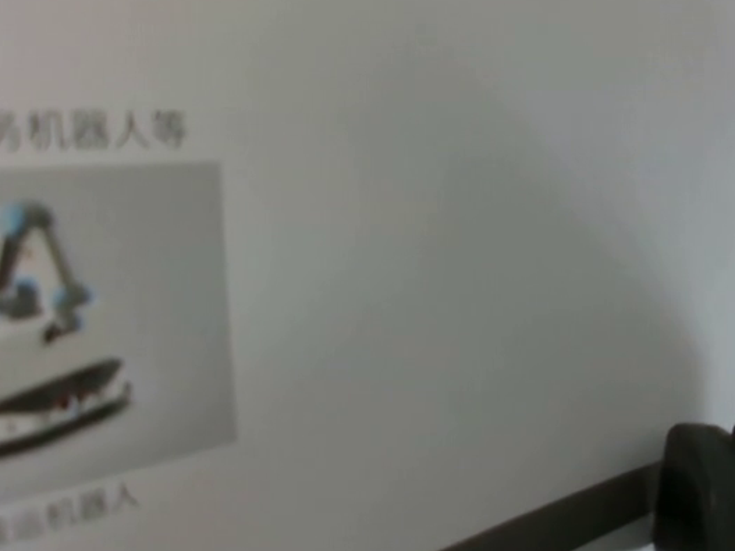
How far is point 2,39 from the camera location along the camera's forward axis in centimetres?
8.4

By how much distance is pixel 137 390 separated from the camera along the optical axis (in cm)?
9.0

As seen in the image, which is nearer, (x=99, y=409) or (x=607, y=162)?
(x=99, y=409)

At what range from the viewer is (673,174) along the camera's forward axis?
13.6cm

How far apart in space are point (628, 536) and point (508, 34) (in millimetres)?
77

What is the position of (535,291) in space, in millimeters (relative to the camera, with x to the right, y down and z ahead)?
(24, 2, 122)

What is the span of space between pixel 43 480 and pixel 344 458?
0.04m

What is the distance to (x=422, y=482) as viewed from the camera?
110mm

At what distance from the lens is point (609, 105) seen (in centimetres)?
12.8

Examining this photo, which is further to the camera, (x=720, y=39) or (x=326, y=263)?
(x=720, y=39)

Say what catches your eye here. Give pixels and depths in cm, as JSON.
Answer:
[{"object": "white leaf", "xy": [435, 213], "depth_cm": 11.2}]

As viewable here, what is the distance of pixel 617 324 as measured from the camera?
0.430 feet

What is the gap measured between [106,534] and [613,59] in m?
0.10

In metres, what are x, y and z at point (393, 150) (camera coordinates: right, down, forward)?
(0.003, -0.016, 0.108)

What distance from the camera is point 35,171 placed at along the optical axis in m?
0.09

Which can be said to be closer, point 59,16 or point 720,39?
point 59,16

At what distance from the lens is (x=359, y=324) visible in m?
0.10

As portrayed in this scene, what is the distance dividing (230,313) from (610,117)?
6.8 cm
